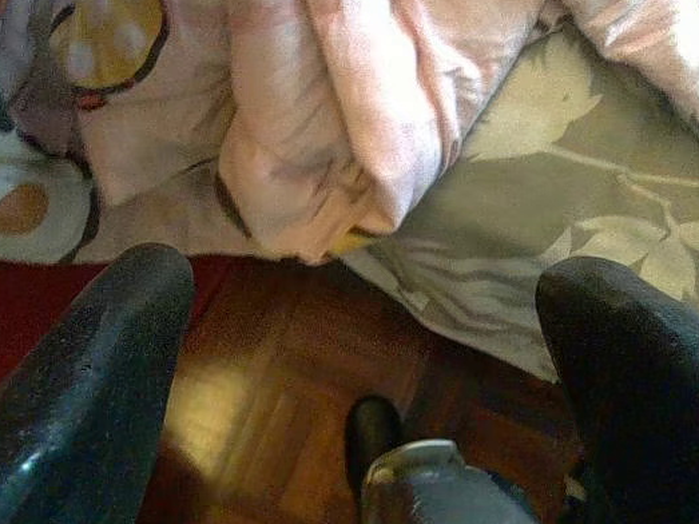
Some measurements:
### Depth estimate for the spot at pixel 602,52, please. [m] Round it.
0.24 m

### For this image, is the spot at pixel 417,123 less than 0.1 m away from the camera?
Nope

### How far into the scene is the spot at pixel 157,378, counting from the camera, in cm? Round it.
8 cm

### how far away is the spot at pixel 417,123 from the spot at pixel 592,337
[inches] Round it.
6 in

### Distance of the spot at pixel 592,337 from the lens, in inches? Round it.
3 in

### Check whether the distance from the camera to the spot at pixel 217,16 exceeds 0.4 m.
Nope

